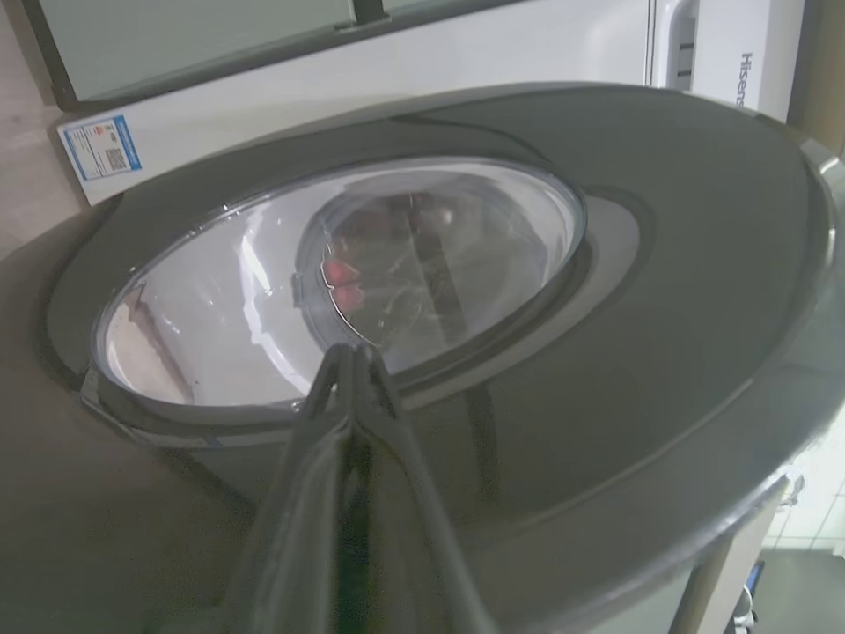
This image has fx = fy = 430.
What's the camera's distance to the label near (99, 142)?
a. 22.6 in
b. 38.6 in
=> a.
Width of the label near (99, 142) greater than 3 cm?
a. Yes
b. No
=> a.
